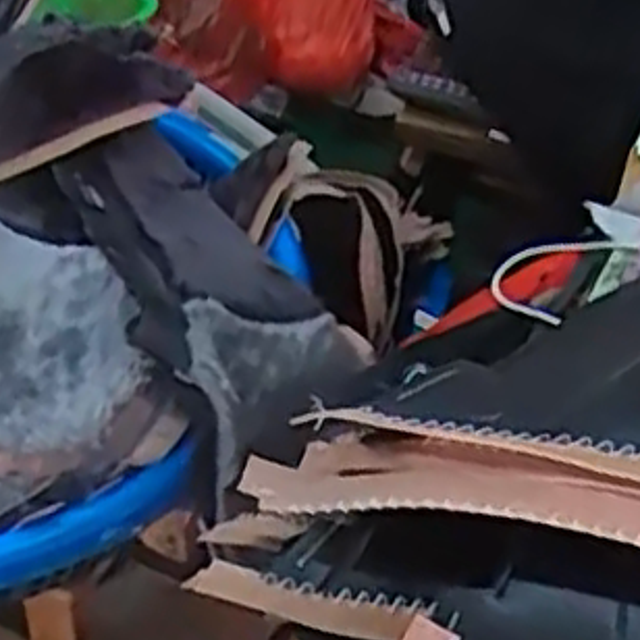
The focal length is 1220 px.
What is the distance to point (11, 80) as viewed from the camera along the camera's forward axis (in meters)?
0.851

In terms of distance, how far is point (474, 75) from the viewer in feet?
3.883

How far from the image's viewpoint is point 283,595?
16.63 inches

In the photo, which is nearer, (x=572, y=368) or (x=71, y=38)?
(x=572, y=368)

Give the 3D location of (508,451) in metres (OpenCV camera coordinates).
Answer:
(0.057, 0.040, 0.371)

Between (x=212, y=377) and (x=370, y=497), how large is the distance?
0.301 metres

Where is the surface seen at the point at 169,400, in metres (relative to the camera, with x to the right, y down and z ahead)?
(-0.090, 0.048, 0.724)

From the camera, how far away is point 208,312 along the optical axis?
0.755 m

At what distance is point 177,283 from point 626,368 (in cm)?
42.5

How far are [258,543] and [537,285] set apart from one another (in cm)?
27.6

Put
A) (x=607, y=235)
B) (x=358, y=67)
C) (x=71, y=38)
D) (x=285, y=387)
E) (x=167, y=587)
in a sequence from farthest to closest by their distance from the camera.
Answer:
(x=358, y=67)
(x=167, y=587)
(x=71, y=38)
(x=285, y=387)
(x=607, y=235)

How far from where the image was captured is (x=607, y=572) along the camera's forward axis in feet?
1.233

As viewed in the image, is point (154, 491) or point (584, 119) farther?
point (584, 119)

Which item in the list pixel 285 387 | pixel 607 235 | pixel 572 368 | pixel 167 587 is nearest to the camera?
pixel 572 368

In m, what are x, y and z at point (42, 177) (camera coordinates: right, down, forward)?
(-0.186, -0.096, 0.814)

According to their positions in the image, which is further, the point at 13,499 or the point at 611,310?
the point at 13,499

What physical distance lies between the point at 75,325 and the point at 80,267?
0.050 meters

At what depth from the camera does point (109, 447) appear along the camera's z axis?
2.321 feet

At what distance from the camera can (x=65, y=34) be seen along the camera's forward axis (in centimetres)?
85.2

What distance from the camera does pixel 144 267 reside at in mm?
779

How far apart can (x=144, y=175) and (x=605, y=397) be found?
0.519 m

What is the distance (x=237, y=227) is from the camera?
2.824 ft
